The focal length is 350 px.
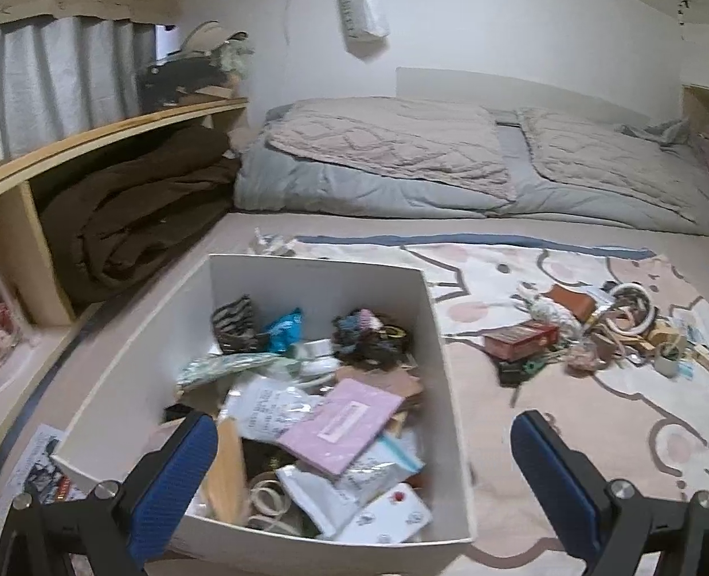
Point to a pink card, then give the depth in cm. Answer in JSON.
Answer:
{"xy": [338, 425], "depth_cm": 27.0}

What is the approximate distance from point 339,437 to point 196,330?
223mm

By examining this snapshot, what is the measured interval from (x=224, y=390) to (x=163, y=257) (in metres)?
0.374

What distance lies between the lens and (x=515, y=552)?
20.0 centimetres

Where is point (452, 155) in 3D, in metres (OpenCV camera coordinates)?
(0.267, -0.369, 0.900)

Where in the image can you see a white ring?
(634, 307)

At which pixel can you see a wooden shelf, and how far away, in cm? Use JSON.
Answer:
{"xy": [78, 149], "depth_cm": 42.1}

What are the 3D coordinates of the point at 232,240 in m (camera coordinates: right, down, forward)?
(-0.274, -0.110, 0.756)

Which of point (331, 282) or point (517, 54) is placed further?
point (517, 54)

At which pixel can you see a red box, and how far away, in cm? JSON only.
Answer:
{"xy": [519, 339], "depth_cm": 38.0}

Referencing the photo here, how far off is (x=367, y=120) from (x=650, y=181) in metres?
0.950

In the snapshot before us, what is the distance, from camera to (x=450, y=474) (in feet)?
0.651

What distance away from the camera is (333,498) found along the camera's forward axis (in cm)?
21.8

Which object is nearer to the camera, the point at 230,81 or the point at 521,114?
the point at 230,81

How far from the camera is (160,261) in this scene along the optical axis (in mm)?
577

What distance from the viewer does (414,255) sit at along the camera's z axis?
0.623m

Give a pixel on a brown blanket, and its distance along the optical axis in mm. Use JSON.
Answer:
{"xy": [134, 224], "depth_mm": 502}

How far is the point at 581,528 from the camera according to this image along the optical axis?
5.5cm

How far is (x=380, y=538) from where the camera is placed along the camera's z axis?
0.205 meters

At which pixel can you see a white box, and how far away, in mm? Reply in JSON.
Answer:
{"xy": [272, 543], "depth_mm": 142}

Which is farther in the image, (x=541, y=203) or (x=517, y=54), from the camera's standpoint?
(x=517, y=54)

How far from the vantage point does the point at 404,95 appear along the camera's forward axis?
1.150m

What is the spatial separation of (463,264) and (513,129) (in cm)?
80.7
